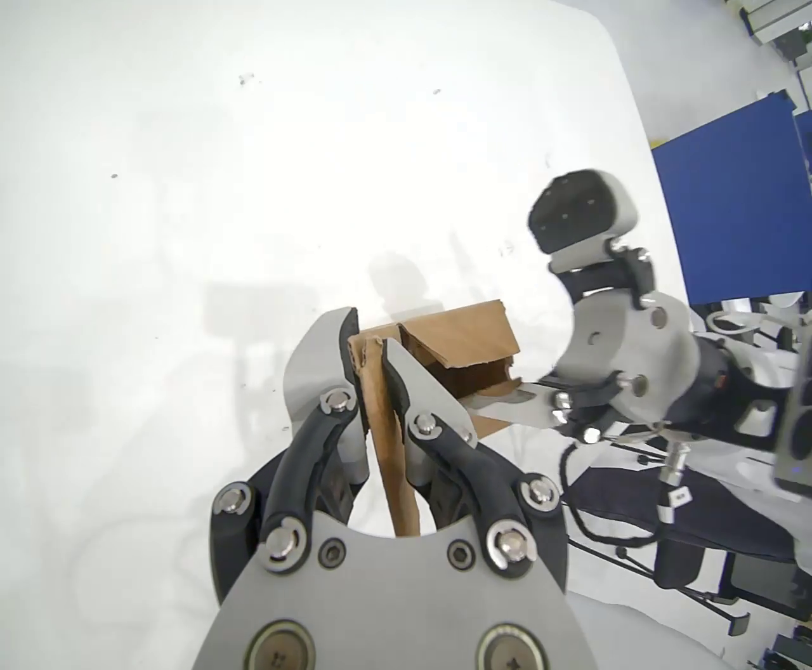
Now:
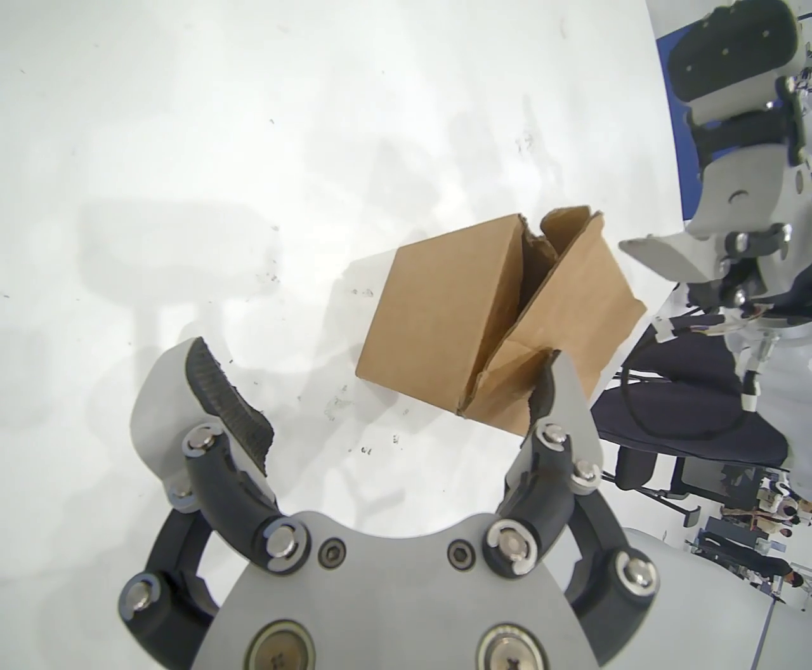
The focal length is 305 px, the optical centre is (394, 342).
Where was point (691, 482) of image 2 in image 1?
[741, 585]
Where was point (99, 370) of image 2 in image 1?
[197, 389]
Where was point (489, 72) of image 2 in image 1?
[476, 204]
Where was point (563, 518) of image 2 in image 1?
on the gripper
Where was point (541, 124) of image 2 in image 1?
[522, 236]
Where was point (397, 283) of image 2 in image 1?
hidden
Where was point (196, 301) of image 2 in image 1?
[259, 354]
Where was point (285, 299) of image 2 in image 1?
hidden
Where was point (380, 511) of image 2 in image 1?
[364, 527]
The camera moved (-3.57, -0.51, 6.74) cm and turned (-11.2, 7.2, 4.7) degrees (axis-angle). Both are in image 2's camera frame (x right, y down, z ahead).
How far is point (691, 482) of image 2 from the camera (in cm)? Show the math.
Same point in image 1: (741, 585)
Lens distortion: too large to triangulate
Depth ≈ 126.3 cm
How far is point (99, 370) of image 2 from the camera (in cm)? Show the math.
Same point in image 1: (197, 389)
Lens distortion: too large to triangulate
Depth ≈ 10.9 cm
